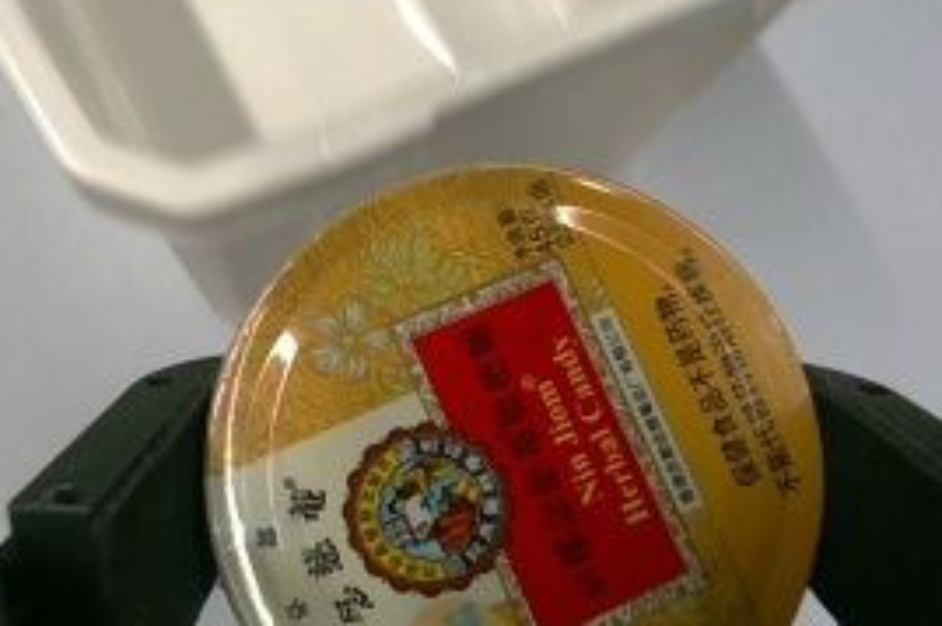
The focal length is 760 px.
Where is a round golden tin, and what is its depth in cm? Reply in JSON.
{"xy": [516, 484], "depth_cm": 7.9}
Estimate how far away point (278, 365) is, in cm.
7.9
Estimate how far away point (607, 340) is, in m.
0.082
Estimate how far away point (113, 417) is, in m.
0.081
